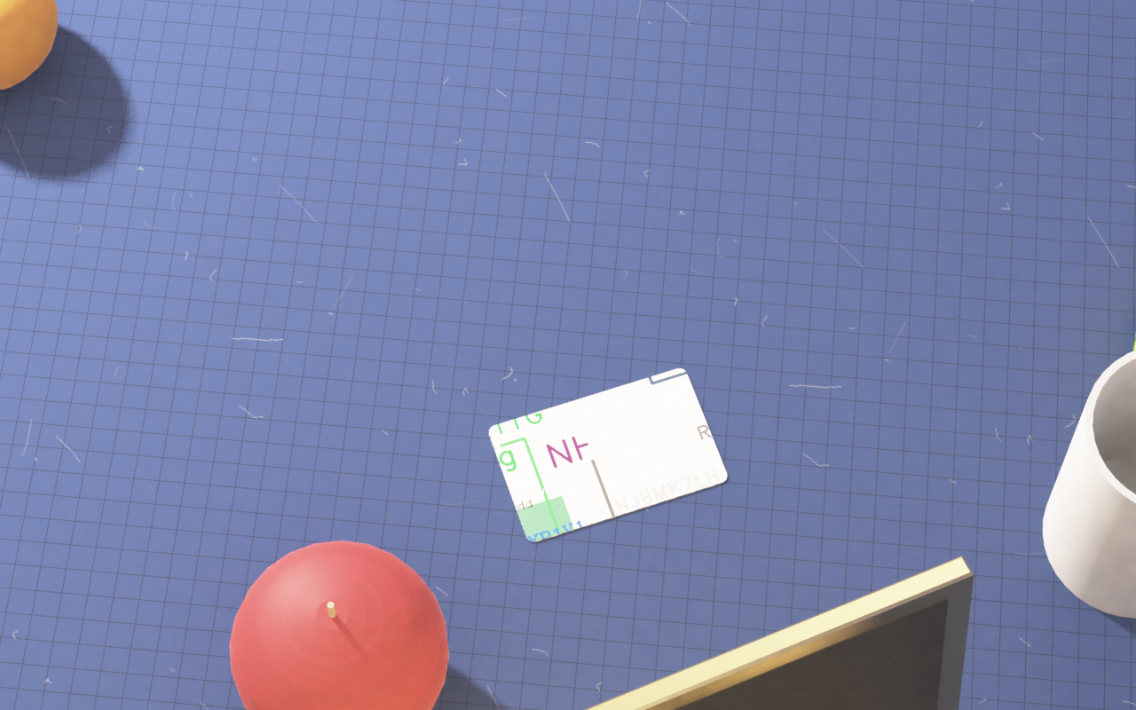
Q: Work out whether pixel (883, 673) or the card seen at (607, 454) is the more distant one.
[a] the card seen at (607, 454) [b] pixel (883, 673)
A: [a]
Q: Pixel (1086, 655) — depth?
[a] 207.8 centimeters [b] 63.0 centimeters [c] 34.7 centimeters [d] 114.4 centimeters
A: [d]
Q: What's the depth to pixel (105, 168)?
[a] 124.0 centimeters [b] 247.5 centimeters [c] 31.1 centimeters [d] 62.1 centimeters
A: [a]
Q: Where along the depth axis is pixel (129, 519), counting from the camera?
[a] 170.3 centimeters [b] 116.9 centimeters [c] 80.2 centimeters [d] 248.0 centimeters
A: [b]
Q: the camera and pixel (966, 675) more than 60 centimeters apart?
[a] No [b] Yes
A: [b]
